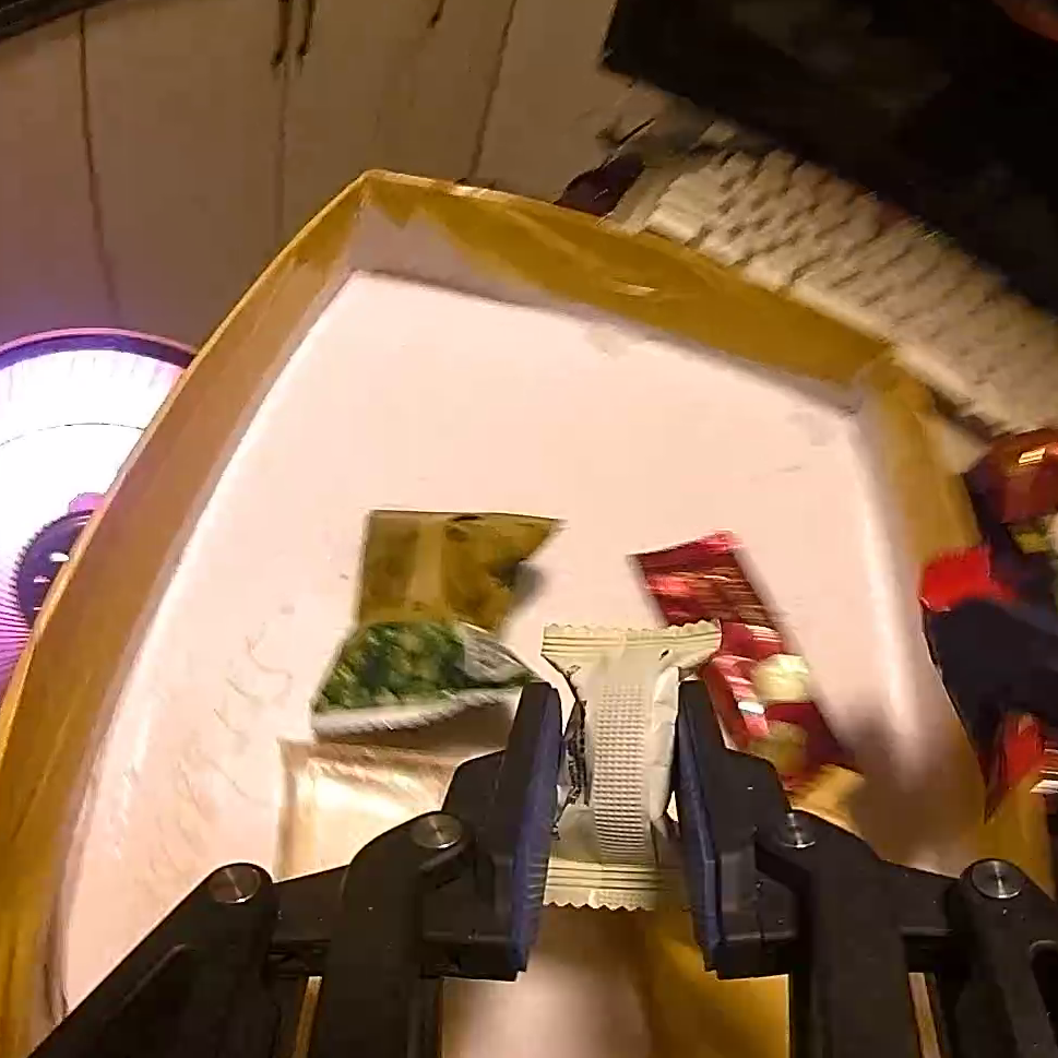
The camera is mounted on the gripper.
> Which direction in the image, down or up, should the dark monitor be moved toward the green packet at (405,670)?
down
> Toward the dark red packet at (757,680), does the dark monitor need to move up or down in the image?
down
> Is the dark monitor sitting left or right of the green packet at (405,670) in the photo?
right
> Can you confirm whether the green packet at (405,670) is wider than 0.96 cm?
yes
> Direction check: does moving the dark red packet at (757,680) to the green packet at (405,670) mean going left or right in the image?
left
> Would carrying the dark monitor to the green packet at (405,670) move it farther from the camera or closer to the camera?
closer
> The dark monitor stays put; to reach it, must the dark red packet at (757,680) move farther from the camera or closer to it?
farther
